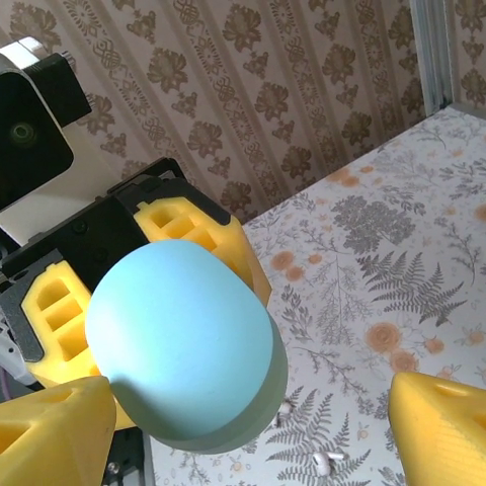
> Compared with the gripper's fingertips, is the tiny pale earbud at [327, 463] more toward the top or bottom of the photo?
The tiny pale earbud at [327, 463] is closer to the bottom edge than the gripper's fingertips.
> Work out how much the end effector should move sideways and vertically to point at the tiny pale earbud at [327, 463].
The move is 8.0cm to the right and 29.4cm down.
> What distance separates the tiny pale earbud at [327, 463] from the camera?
It's roughly 39.2cm from the lens.
